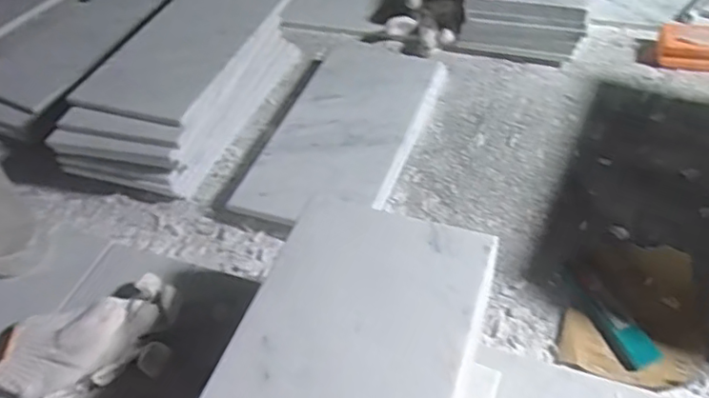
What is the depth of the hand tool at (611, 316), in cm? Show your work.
Opposite edges: (568, 267), (645, 367)
Actual size across the view ≈ 11.0 cm
Size in pixels = √((645 - 568)² + (367 - 267)²) = 126 px
Focal length ≈ 590 px
Distance from the camera = focal length × actual size / size in pixels = 590 × 11.0 / 126 = 51.5 cm
